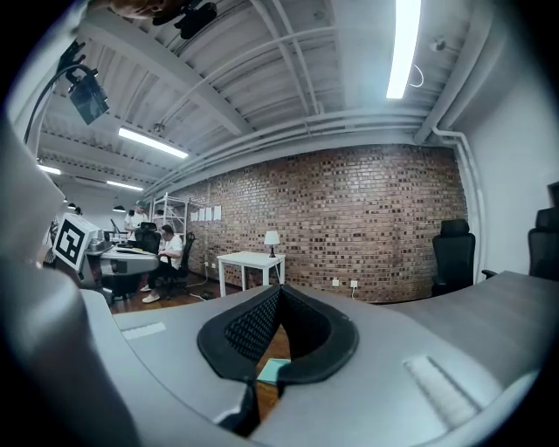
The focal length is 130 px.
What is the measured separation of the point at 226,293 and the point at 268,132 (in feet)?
8.835

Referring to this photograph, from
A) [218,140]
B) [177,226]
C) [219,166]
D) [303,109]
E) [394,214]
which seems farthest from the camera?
[177,226]

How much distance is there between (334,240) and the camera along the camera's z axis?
1.719 metres

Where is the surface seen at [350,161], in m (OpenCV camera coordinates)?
(1.003, -0.867, 1.707)

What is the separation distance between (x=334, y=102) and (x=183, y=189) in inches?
162.11

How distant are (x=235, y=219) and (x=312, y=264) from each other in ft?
5.145

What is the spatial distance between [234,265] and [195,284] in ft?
3.242

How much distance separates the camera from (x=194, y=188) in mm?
3018

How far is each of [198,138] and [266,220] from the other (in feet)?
7.300

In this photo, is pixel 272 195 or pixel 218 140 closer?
pixel 272 195

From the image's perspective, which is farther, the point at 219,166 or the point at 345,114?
the point at 219,166

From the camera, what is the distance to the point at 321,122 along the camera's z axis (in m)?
1.625

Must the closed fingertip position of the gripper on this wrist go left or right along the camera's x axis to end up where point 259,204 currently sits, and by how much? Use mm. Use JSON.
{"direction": "left", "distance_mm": 371}

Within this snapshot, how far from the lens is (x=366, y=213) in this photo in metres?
1.590

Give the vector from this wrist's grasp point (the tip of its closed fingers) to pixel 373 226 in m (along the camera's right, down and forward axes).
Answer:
(1.216, 0.031, 1.435)

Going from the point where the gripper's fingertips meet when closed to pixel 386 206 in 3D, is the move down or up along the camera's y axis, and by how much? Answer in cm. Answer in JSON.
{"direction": "up", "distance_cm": 23.7}

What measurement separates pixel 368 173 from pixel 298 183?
3.402 ft

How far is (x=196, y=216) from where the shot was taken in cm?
286.6

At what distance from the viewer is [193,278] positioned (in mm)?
2521

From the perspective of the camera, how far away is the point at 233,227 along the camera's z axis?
7.796ft

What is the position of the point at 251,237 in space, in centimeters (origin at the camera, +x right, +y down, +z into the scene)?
(-51.6, 28.8, 220.8)

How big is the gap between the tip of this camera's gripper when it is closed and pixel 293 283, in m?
1.991

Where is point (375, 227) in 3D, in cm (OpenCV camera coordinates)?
(123.2, 9.6, 153.3)

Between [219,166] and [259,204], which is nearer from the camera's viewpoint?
[259,204]

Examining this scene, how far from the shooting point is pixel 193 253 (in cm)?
281.7

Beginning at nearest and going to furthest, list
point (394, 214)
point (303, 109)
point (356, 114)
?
point (356, 114) → point (394, 214) → point (303, 109)

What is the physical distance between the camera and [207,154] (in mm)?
2152
